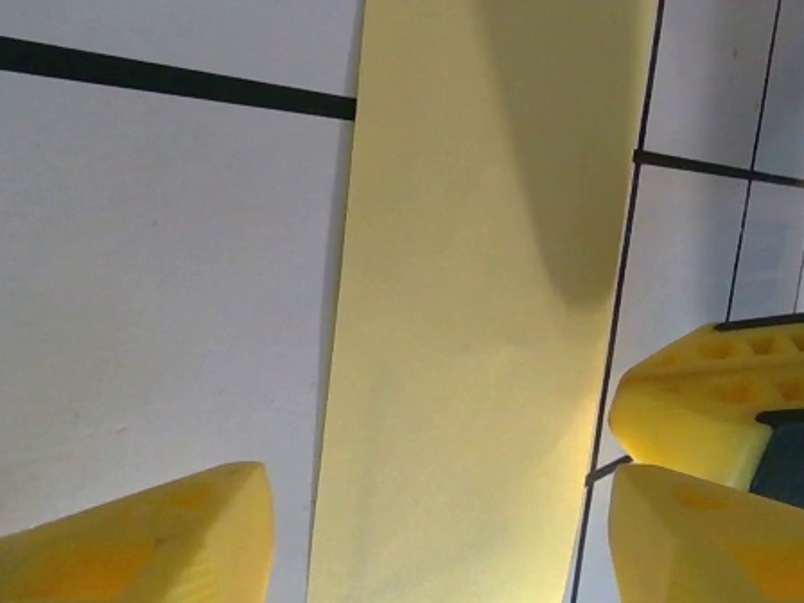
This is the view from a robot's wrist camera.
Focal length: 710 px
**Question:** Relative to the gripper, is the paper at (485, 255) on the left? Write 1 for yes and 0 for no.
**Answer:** 0

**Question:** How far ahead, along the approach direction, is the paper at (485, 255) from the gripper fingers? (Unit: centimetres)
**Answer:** around 7.4 cm

